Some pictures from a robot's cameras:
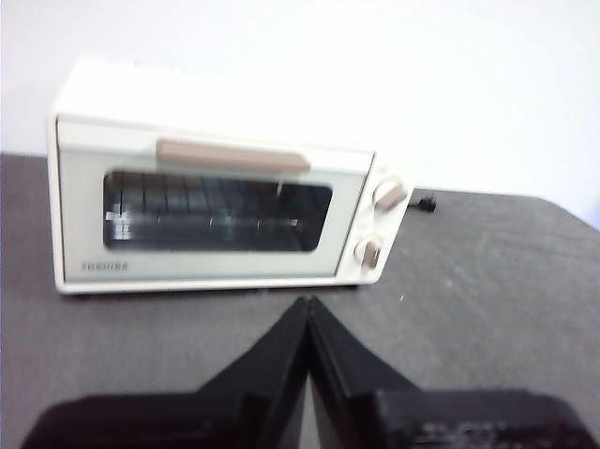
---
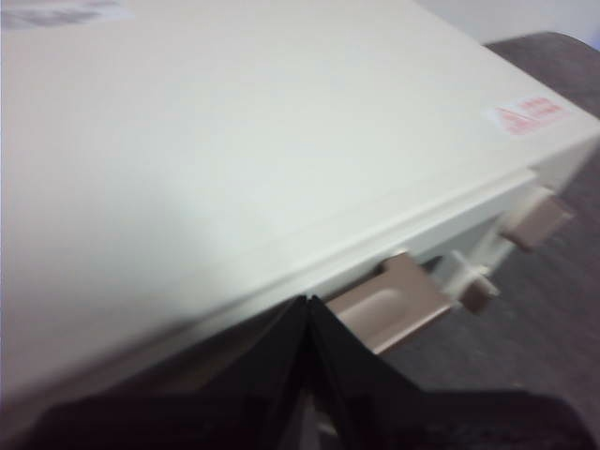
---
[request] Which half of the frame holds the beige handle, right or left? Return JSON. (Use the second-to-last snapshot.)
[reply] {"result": "left"}
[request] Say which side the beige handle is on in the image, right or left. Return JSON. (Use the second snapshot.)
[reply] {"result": "right"}
